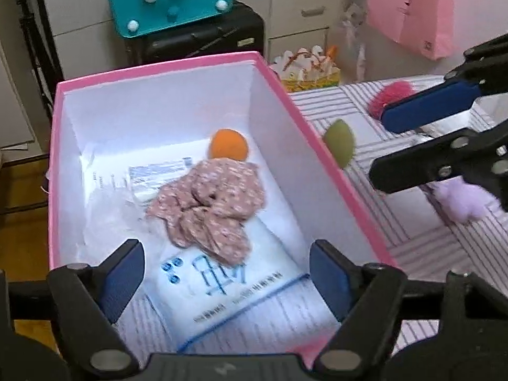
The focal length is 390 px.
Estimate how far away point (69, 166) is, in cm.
32.9
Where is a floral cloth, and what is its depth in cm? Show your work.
Position in the image: (208, 207)
Opposite edges: (193, 245), (225, 158)
Size in the image = √((225 - 193)² + (245 - 158)²) = 93 px
True size ≈ 7.4 cm
Depth = focal length · true size / size in the image = 390 · 7.4 / 93 = 31.0 cm
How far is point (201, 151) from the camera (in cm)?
42.3
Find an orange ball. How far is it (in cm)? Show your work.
Position in the image: (229, 144)
Opposite edges: (210, 142), (248, 145)
Size in the image = √((248 - 210)² + (145 - 142)²) = 38 px
True size ≈ 3.9 cm
Depth = focal length · true size / size in the image = 390 · 3.9 / 38 = 40.0 cm
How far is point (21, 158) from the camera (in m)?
1.277
